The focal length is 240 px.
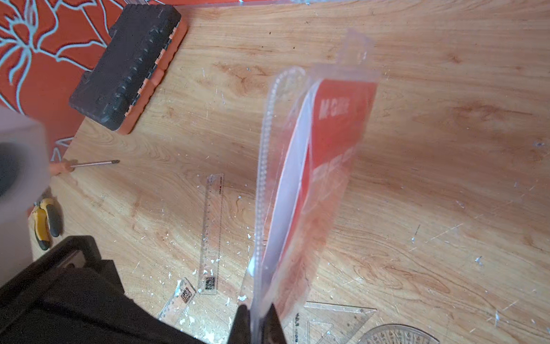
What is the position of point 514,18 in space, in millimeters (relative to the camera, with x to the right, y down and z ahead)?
(269, -161, 298)

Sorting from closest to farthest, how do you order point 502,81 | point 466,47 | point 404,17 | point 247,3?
point 502,81 → point 466,47 → point 404,17 → point 247,3

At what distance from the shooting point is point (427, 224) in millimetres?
255

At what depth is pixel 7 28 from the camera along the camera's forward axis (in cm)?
46.3

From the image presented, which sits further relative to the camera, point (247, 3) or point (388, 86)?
point (247, 3)

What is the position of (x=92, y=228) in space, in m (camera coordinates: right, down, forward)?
(-0.352, 0.102, 0.428)

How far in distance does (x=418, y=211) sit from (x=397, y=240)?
3.6 cm

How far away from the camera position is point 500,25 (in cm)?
30.1

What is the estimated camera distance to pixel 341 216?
28.6 cm

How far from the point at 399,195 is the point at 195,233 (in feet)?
0.894

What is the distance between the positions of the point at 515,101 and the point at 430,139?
0.082m

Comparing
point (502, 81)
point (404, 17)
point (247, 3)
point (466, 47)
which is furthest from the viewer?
point (247, 3)

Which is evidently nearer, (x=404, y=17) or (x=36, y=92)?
(x=404, y=17)

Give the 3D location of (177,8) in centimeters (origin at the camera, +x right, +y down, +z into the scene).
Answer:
(-24.3, -37.6, 58.6)

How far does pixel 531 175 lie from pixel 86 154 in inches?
28.72

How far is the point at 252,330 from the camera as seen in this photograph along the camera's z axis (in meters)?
0.078

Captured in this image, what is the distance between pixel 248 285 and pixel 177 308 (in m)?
0.114

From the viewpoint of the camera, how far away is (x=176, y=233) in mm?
359

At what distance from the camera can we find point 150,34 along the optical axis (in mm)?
470

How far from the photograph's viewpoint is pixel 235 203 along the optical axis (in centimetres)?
34.1

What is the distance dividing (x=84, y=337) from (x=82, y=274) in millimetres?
28

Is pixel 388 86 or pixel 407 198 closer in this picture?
pixel 407 198

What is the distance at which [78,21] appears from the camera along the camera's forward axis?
55.9cm
